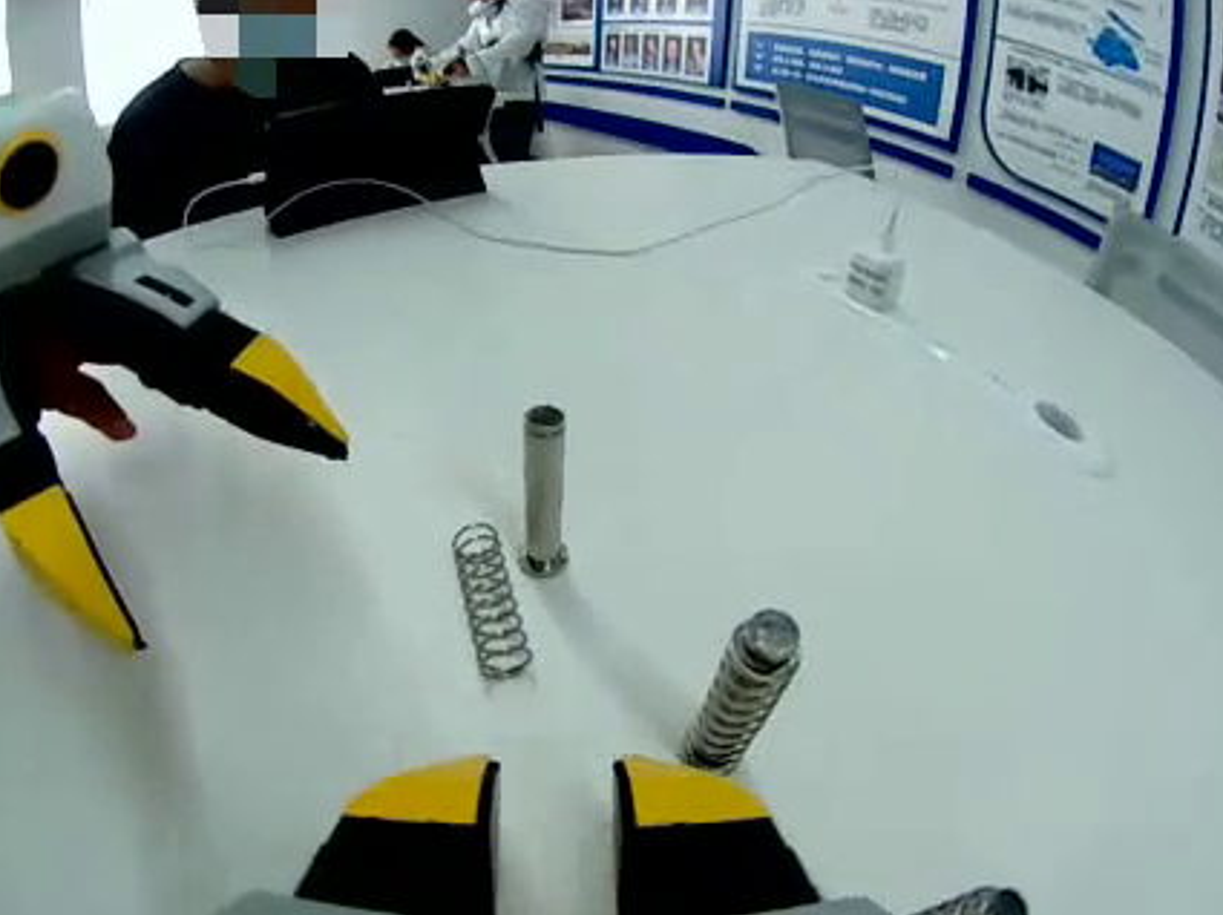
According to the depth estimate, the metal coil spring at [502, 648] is 17.2 cm from the camera.
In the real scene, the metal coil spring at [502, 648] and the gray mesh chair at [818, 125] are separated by 200.7 cm, point to point.
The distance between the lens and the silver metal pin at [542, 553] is 19.2 cm.
